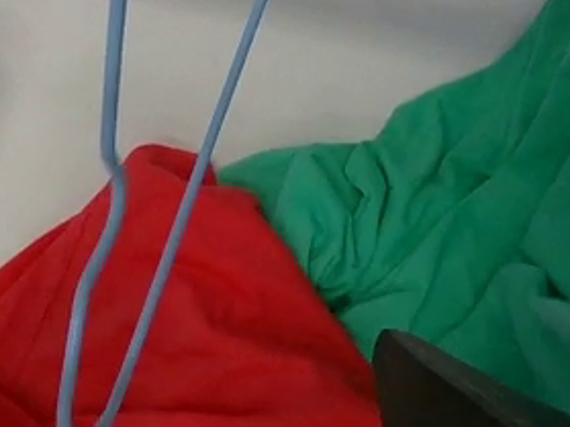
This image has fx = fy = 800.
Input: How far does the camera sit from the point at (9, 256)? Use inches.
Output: 22.0in or so.
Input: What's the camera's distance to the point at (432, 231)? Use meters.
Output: Roughly 0.482m.
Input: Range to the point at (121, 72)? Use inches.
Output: It's 23.0in away.
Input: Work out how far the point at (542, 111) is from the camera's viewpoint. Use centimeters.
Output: I'd estimate 46.1cm.
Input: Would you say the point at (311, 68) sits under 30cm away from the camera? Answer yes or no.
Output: No
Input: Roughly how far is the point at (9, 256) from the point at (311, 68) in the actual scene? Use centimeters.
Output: They're about 25.3cm apart.
